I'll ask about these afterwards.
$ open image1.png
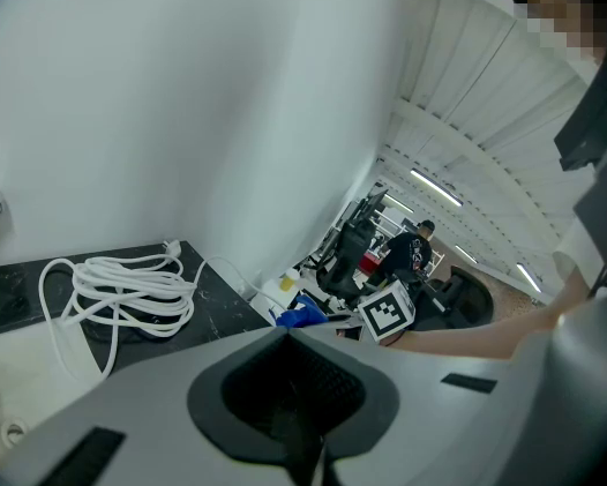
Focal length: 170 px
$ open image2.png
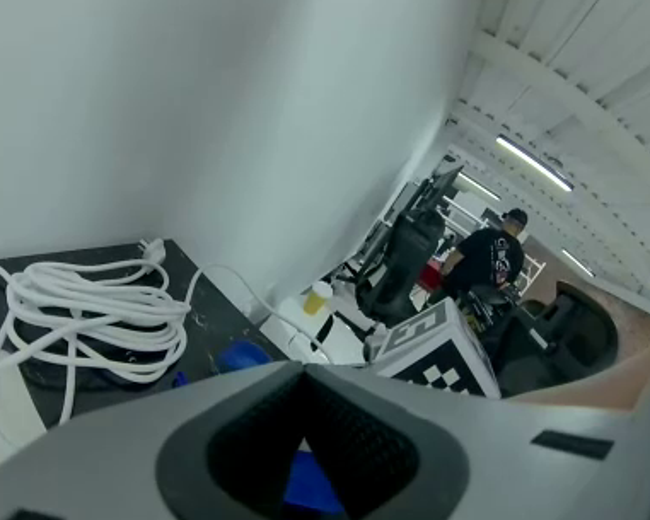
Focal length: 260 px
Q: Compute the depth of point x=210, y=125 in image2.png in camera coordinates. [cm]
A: It's about 38.2 cm away.
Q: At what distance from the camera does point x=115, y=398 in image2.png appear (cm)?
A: About 20.5 cm.
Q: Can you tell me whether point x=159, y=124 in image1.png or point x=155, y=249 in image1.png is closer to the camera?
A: point x=159, y=124 in image1.png
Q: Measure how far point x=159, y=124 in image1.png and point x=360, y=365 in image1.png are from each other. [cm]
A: roughly 42.6 cm
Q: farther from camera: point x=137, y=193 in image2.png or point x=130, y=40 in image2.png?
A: Point x=137, y=193 in image2.png, I'd say.
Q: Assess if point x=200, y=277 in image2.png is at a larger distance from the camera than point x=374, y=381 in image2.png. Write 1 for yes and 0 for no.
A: 1
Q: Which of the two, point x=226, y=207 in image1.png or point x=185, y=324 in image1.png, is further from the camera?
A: That's point x=226, y=207 in image1.png.
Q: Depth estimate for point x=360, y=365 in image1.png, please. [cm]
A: Somewhere near 6.4 cm.
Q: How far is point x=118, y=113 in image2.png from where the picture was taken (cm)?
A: Its depth is about 23.9 cm.
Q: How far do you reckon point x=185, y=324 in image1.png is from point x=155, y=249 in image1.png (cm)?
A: Roughly 21.6 cm.
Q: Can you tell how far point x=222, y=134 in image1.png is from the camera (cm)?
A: 36.1 cm from the camera.
